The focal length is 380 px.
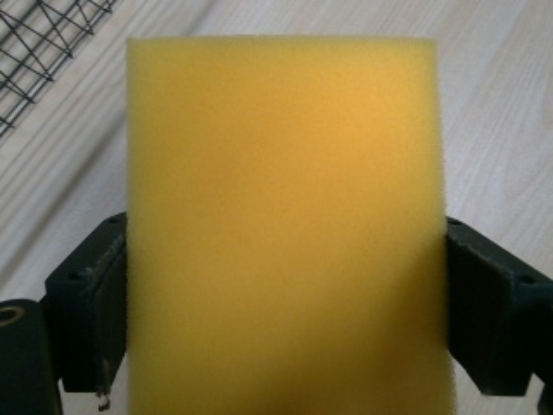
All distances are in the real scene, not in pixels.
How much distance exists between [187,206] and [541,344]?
0.222 ft

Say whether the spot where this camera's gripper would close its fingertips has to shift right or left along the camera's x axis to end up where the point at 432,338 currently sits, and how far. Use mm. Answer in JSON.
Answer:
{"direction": "right", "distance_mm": 31}

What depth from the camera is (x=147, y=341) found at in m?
0.074

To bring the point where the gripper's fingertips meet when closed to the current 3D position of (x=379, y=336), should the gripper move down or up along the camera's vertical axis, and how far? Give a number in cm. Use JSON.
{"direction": "down", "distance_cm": 1.9}

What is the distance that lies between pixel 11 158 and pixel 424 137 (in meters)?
0.154

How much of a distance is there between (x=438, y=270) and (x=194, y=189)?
0.053 m

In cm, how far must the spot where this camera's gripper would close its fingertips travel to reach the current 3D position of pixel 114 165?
8.2

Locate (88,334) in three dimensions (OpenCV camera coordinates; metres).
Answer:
(-0.033, 0.022, 0.062)

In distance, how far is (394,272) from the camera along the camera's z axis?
0.249 feet

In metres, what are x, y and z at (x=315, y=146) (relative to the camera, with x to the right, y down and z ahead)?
(0.007, -0.012, 0.072)

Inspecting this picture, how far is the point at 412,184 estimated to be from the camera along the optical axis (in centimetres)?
7.7

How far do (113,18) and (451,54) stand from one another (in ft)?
0.516

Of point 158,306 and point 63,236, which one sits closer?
point 158,306

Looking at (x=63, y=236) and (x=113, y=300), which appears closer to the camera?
(x=113, y=300)

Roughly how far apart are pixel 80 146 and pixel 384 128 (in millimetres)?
128

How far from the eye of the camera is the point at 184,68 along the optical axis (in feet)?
0.228

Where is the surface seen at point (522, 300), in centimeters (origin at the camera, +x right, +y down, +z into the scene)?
(4.2, 1.6, 6.7)

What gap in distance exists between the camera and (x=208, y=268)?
0.072 metres

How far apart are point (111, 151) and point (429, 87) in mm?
124

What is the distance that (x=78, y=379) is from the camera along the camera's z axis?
2.52 inches

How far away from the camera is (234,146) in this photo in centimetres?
7.1

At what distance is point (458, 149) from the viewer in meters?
0.176

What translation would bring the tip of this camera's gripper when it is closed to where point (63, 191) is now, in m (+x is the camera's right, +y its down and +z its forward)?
(-0.088, -0.013, 0.033)

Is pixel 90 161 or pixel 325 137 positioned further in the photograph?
pixel 90 161

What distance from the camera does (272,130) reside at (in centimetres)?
7.1
